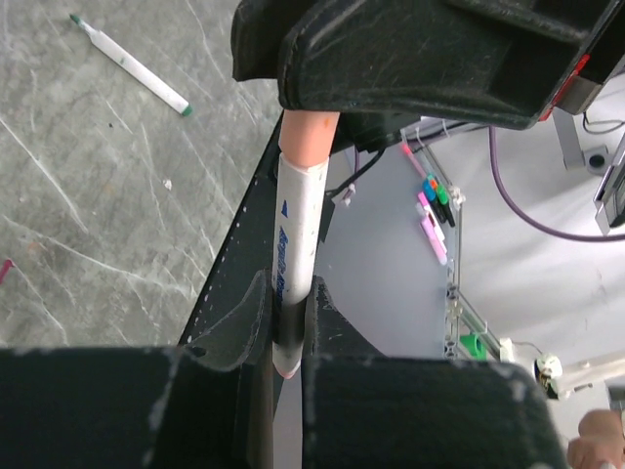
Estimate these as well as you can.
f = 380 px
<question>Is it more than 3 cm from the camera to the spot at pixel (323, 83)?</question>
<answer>Yep</answer>
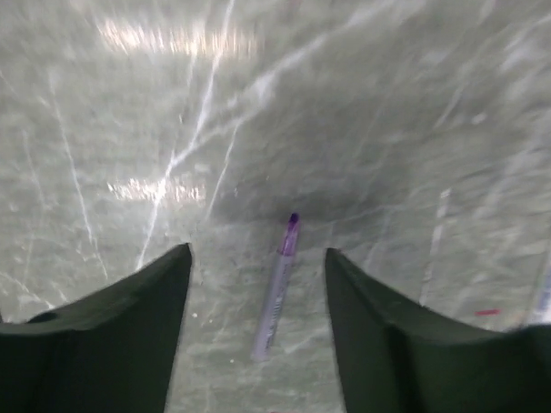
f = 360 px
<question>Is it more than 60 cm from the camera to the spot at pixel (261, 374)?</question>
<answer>Nope</answer>
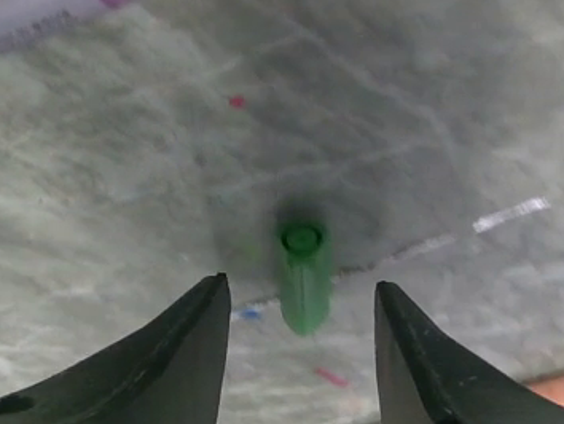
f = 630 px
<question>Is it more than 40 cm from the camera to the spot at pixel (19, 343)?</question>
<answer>Nope</answer>
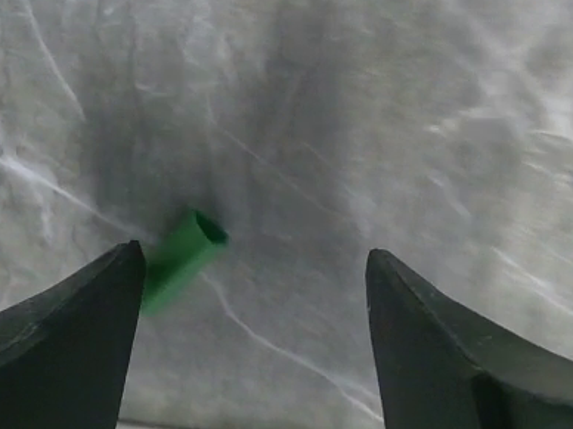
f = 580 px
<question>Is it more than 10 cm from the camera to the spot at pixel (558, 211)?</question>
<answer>Yep</answer>
